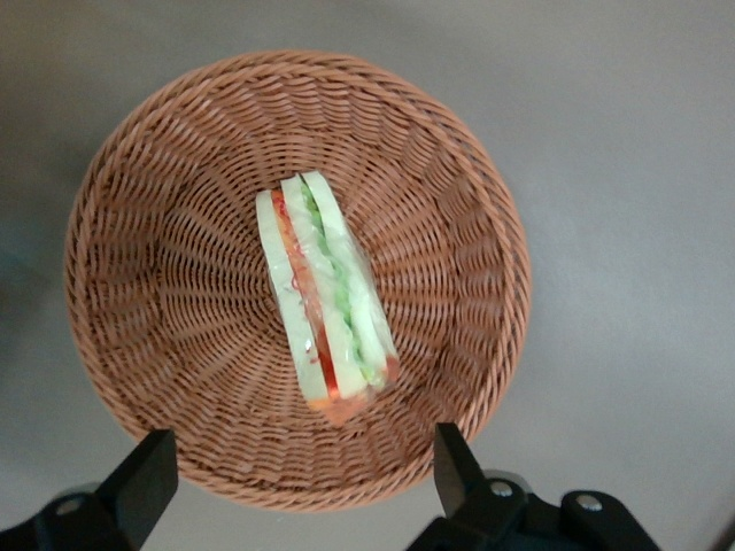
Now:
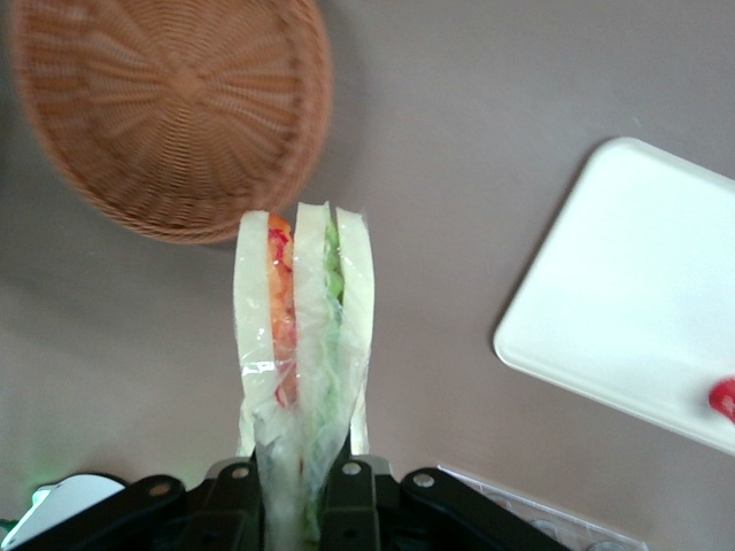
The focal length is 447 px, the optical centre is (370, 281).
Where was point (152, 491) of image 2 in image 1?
on the gripper
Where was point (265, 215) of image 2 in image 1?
moved
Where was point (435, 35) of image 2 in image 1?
[639, 255]
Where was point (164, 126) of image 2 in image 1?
[259, 334]
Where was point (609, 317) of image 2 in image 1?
out of view
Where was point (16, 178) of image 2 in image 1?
[26, 371]
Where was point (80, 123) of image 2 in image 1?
[141, 321]
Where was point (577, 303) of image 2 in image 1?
out of view
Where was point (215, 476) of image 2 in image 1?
on the gripper
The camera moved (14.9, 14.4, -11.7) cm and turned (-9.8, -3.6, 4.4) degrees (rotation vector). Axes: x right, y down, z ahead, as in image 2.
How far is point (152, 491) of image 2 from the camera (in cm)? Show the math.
In image 1: it moves with the camera, so can't triangulate
Depth ≈ 10.5 cm
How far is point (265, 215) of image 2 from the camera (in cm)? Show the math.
In image 1: it moved, so can't triangulate
Depth ≈ 17.3 cm
